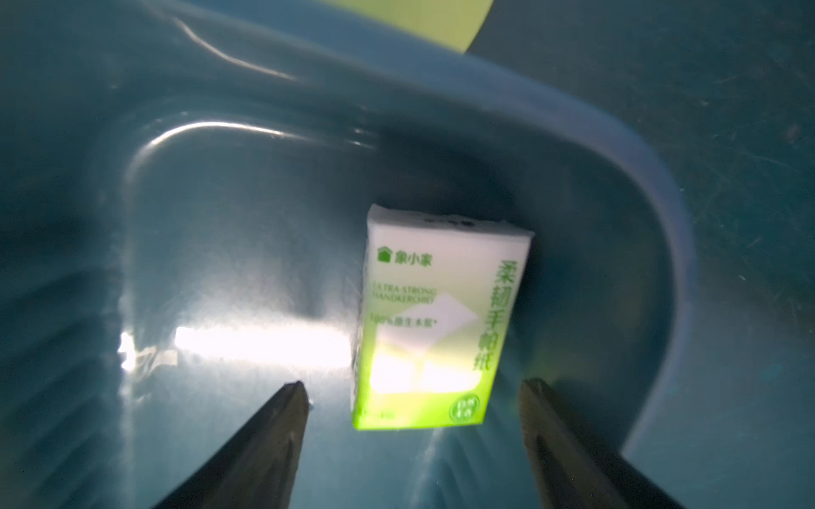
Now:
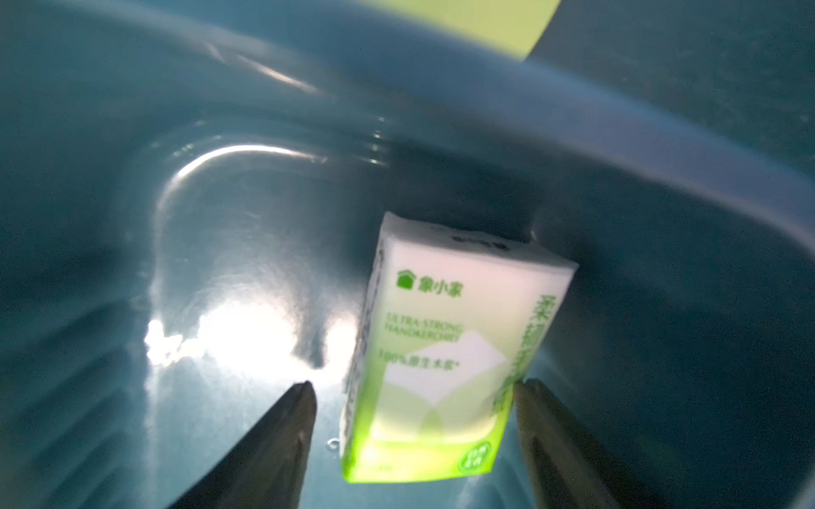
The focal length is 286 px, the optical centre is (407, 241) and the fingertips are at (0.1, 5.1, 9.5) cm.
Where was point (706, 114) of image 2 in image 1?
[625, 99]
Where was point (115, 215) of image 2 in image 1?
[83, 186]
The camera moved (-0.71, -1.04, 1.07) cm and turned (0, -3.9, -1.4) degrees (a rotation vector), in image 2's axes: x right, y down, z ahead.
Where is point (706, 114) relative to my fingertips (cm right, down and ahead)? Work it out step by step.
Same point in image 1: (625, 99)
Lens distortion: small
Without the rotation = (625, 99) rotated by (0, 3.9, 1.4) degrees = (661, 97)
Disparity in x = 661 − 706 = -45 px
Pixels from centre = 661 − 407 = 254 px
Depth = (focal length × move right − pixels from centre × move ahead) ÷ disparity = (286 × (-0.71) − 254 × 1.07) ÷ (-45) = (-203.06 − 271.78) ÷ (-45) = -474.84 ÷ (-45) = 10.6 cm
Right of the camera ≈ 11.1 cm
Down from the camera ≈ -4.4 cm
Offset = (right, down, depth) − fingertips = (11.1, -4.4, 10.6) − (0.1, 5.1, 9.5) = (11.0, -9.5, 1.1) cm
Would closing now pinch that exact spot? no
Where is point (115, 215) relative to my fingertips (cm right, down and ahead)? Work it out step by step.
Same point in image 1: (83, 186)
Lens distortion: small
Without the rotation = (83, 186) rotated by (0, 3.9, 1.4) degrees = (126, 183)
Disparity in y = 183 − 215 = -32 px
Pixels from centre = 183 − 241 = -58 px
Depth = (focal length × move down − pixels from centre × move ahead) ÷ disparity = (286 × (-1.04) − (-58) × 1.07) ÷ (-32) = (-297.44 − (-62.06)) ÷ (-32) = -235.38 ÷ (-32) = 7.4 cm
Right of the camera = (x − centre x) × depth ÷ focal length = (115 − 407) × 7.4 ÷ 286 = -7.6 cm
Down from the camera = (y − centre y) × depth ÷ focal length = (215 − 241) × 7.4 ÷ 286 = -0.7 cm
Offset = (right, down, depth) − fingertips = (-7.6, -0.7, 7.4) − (0.1, 5.1, 9.5) = (-7.7, -5.8, -2.1) cm
Would closing now pinch that exact spot? no
